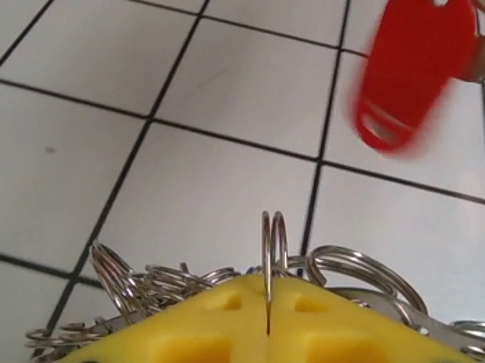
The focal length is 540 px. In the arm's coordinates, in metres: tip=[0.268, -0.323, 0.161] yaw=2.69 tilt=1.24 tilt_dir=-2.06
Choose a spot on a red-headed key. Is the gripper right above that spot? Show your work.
Red-headed key: pixel (426, 41)
Spot straight below the gripper: below the picture
Error right in the picture ≈ 0.033 m
Error up in the picture ≈ 0.054 m
Picture right, in the arm's axes = (cos(yaw), sin(yaw)) = (cos(2.69), sin(2.69)) = (-0.900, 0.436)
Picture up, in the arm's axes = (-sin(yaw), cos(yaw)) = (-0.436, -0.900)
Move = error right × picture right + error up × picture up = 0.033 × (-0.900, 0.436) + 0.054 × (-0.436, -0.900) = (-0.053, -0.034) m
Target = tip + move = (0.268, -0.323) + (-0.053, -0.034) = (0.215, -0.357) m
Length of the move = √((-0.053)² + (-0.034)²) = 0.063 m
Lined up (within 0.02 m)? 0.063 ≥ 0.02, so no
